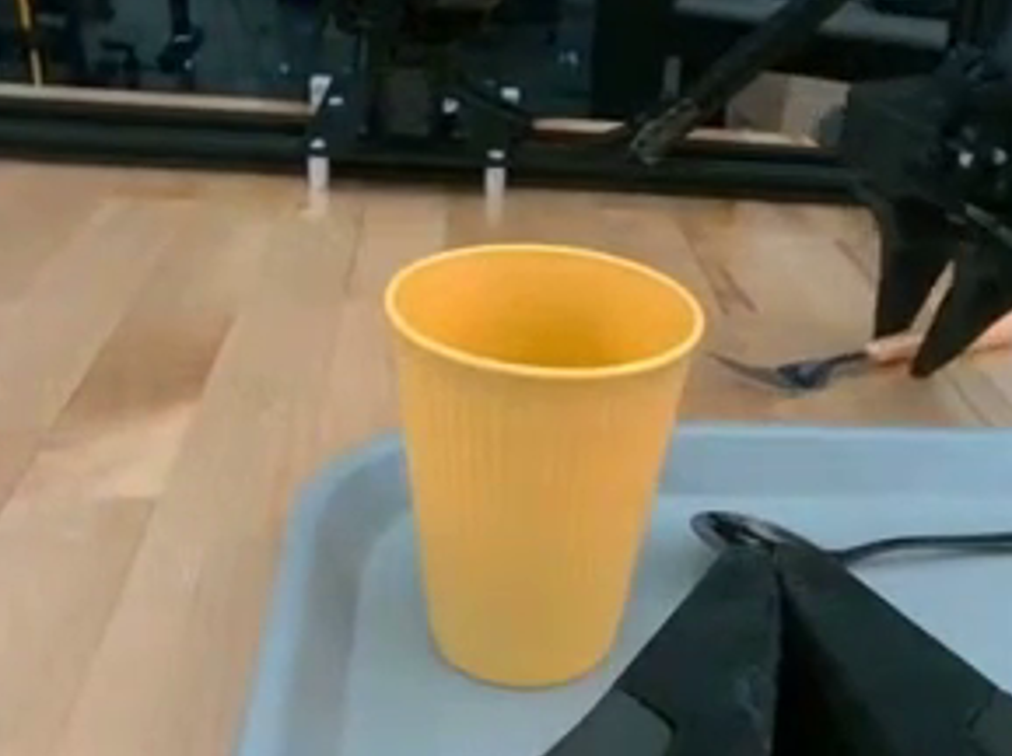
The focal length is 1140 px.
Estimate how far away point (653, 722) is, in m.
0.068
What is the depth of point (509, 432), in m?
0.272
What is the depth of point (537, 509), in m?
0.285
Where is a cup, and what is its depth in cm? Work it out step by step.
Location: (548, 330)
Edge pixels: (544, 246), (544, 684)
Size in pixels = 684 - 246 = 438 px
Real size ~ 12.4 cm
Depth = focal length * real size / size in pixels = 1140 * 12.4 / 438 = 32.3 cm
